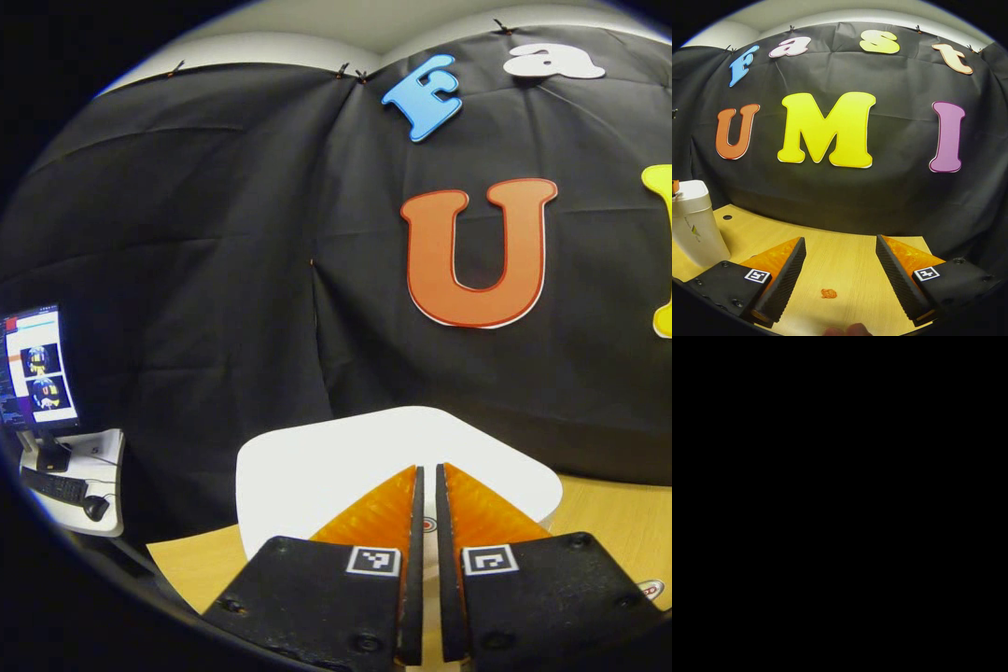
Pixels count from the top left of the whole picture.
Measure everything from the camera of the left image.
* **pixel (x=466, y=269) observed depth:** 468 millimeters
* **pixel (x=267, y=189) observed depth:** 694 millimeters
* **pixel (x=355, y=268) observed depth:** 660 millimeters
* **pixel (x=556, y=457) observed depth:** 388 millimeters
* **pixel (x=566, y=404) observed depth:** 349 millimeters
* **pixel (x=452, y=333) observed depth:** 502 millimeters
